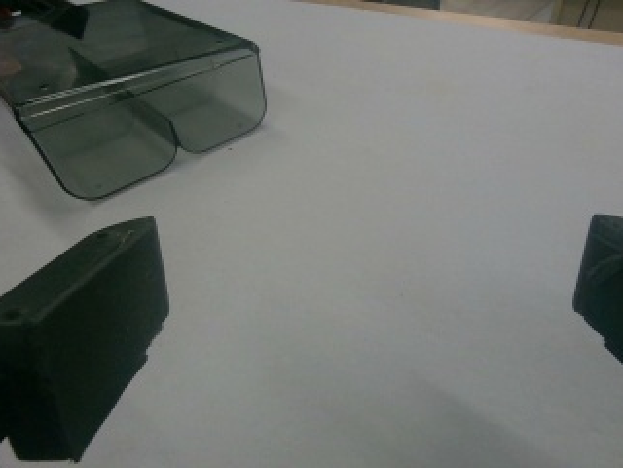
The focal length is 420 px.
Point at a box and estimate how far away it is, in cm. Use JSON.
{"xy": [123, 69], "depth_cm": 20.9}
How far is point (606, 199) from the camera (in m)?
0.194
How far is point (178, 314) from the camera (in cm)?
15.9
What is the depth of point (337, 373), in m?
0.137
